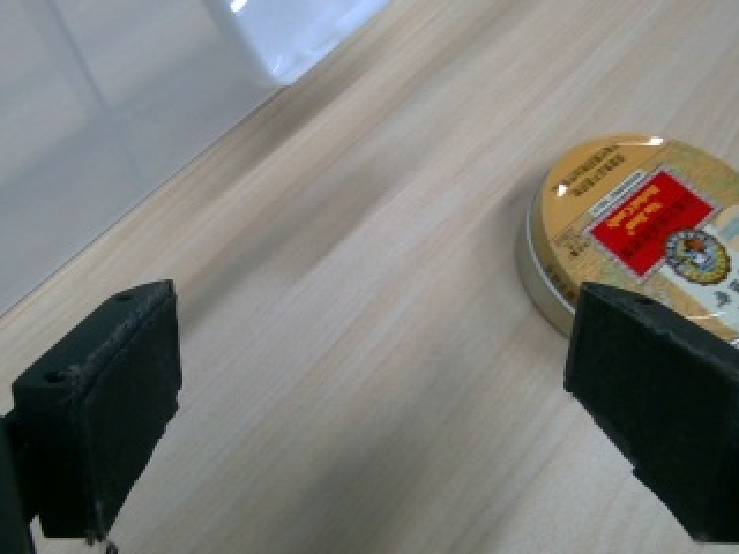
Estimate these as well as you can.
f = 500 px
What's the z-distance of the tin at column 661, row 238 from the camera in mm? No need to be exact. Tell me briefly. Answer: 148 millimeters or so.
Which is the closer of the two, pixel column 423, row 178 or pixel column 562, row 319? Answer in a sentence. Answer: Pixel column 562, row 319 is the nearer one.
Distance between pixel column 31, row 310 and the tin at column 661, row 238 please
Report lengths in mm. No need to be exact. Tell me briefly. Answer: Around 187 millimeters.
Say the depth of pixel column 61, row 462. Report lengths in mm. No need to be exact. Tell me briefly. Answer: Looks like 60 millimeters.
